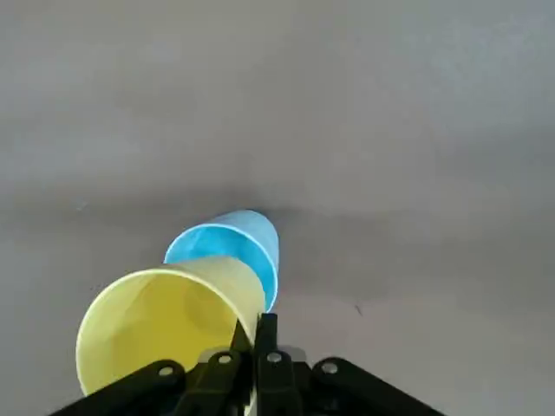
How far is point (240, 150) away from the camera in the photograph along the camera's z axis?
0.935 feet

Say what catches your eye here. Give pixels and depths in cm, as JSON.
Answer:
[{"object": "yellow IKEA cup", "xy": [164, 326], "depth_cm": 19.4}, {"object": "upright blue IKEA cup", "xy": [262, 235], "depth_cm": 24.4}]

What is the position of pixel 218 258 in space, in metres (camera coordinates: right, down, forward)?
(-0.034, 0.028, 0.189)

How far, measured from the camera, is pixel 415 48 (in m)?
0.249

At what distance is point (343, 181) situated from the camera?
0.279 meters

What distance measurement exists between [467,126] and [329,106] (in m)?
0.107

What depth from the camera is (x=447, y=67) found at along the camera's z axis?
0.249 m

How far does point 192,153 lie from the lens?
292 millimetres

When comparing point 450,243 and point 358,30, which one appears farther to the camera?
point 450,243

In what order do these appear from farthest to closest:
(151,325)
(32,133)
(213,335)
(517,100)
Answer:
(32,133) → (517,100) → (213,335) → (151,325)

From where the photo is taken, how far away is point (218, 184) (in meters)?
0.295

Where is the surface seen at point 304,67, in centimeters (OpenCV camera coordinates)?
(2.1, -11.2, 26.3)

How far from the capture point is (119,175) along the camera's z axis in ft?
1.001

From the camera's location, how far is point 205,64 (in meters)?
0.273

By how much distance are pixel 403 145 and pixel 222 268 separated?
0.179m

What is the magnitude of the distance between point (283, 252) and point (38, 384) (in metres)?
0.325

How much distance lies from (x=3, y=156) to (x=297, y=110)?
0.282m

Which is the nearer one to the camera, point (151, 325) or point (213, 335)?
point (151, 325)
